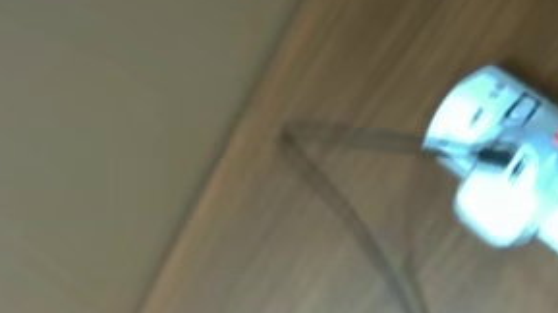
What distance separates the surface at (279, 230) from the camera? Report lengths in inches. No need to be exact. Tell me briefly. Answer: It's roughly 22 inches from the lens.
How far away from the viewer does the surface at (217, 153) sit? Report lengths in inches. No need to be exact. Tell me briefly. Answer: Depth: 24 inches.
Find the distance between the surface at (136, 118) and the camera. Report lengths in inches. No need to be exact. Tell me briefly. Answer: The camera is 21 inches from the surface at (136, 118).
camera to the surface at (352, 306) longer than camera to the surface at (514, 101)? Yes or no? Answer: Yes.
